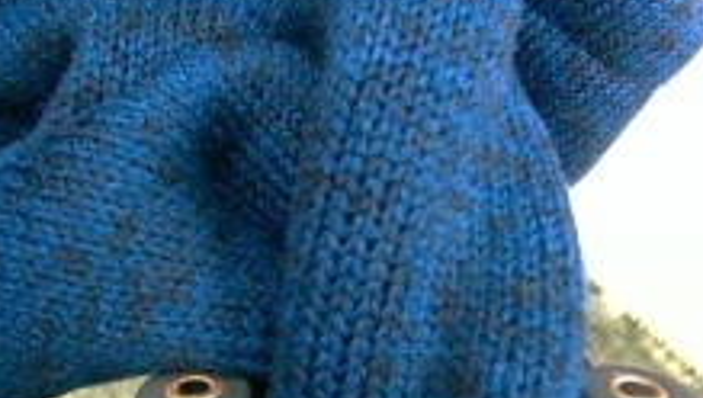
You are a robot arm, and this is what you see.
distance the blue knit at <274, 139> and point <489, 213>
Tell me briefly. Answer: A string stretched from the blue knit at <274, 139> to point <489, 213> would measure 2.7 centimeters.
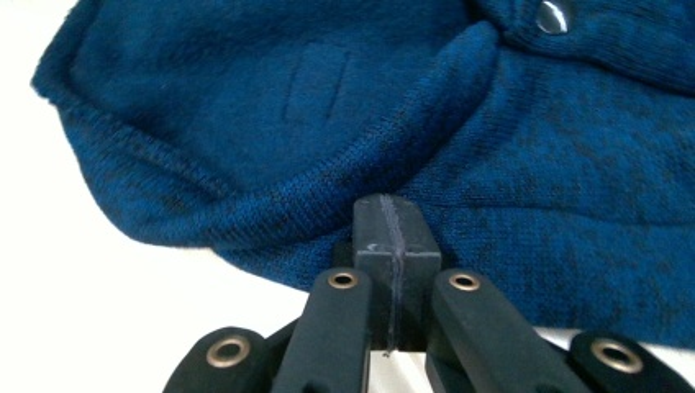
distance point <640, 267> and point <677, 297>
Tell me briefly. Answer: A string stretched from point <640, 267> to point <677, 297> would measure 0.9 centimeters.
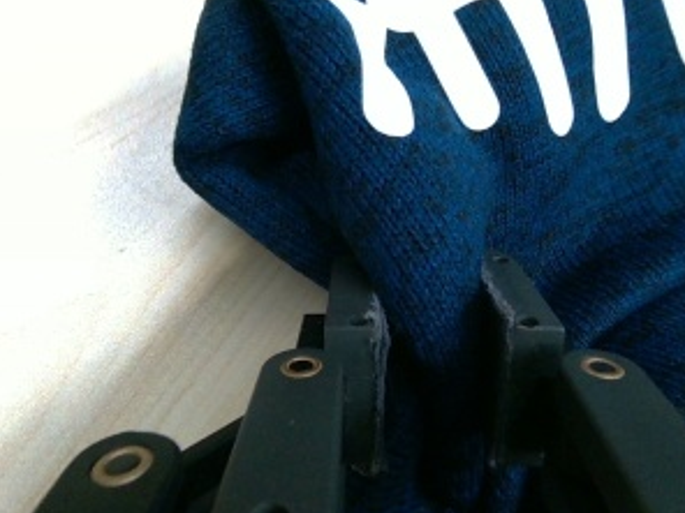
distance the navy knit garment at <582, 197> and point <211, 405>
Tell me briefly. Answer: A string stretched from the navy knit garment at <582, 197> to point <211, 405> would measure 10.1 centimeters.
